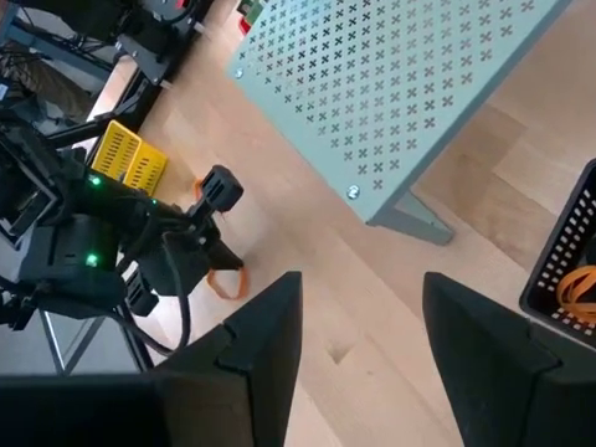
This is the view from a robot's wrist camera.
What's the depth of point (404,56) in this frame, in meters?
Depth: 0.254 meters.

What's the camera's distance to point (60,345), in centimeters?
Its depth is about 248.7 centimeters.

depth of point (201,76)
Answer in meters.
0.633 meters.

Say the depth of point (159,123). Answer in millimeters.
The camera is 684 millimeters from point (159,123).

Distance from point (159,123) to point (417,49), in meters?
I get 0.534 meters.

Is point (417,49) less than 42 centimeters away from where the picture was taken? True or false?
True

